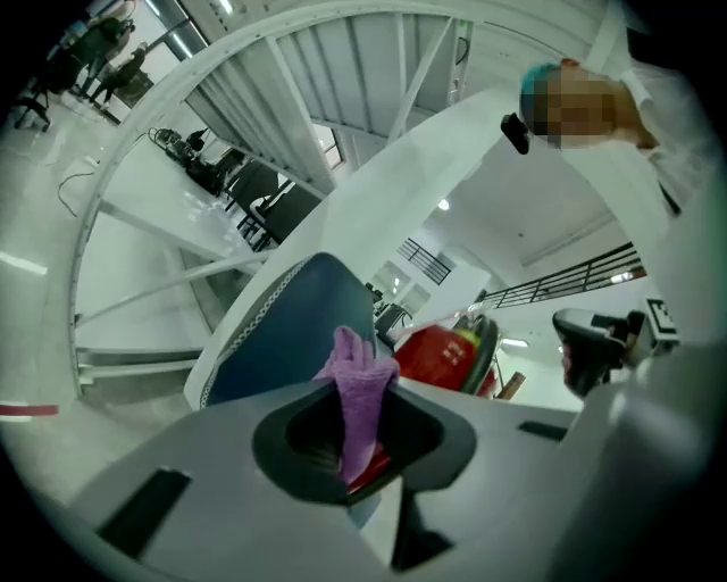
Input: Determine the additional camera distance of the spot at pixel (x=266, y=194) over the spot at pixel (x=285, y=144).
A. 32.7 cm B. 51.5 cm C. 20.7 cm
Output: B
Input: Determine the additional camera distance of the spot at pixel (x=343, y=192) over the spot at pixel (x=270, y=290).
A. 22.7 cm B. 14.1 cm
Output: A
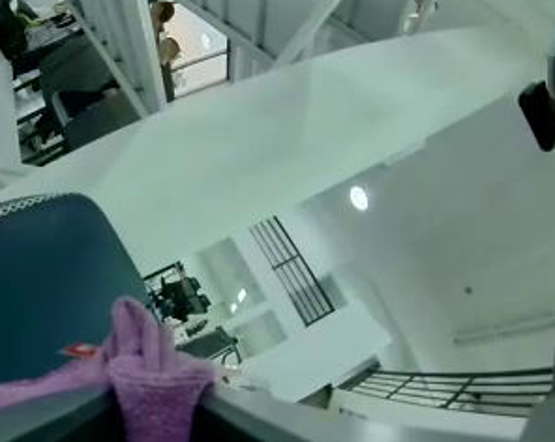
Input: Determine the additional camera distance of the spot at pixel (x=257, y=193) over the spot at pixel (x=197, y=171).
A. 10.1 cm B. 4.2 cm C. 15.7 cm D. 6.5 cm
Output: A
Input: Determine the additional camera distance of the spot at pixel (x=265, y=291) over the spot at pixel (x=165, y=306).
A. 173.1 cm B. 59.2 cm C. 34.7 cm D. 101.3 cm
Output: A
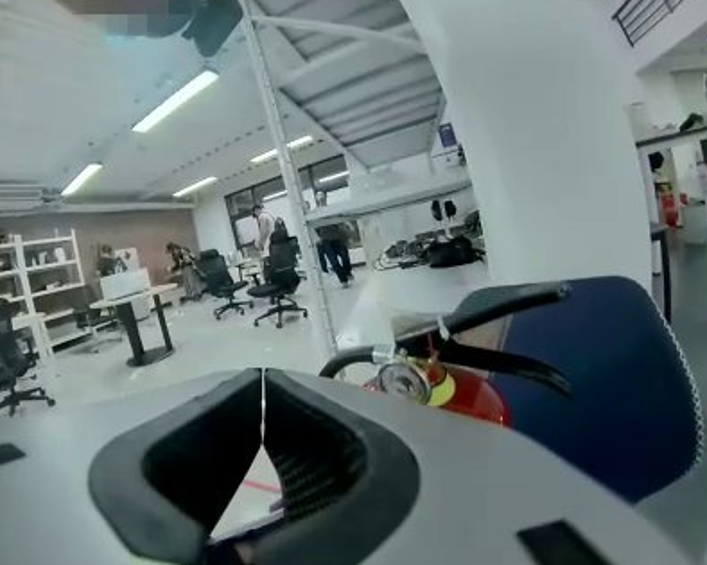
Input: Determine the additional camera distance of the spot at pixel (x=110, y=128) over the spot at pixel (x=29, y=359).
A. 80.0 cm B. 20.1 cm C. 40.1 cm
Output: A
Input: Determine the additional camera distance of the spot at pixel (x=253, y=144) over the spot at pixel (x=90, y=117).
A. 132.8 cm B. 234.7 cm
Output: B
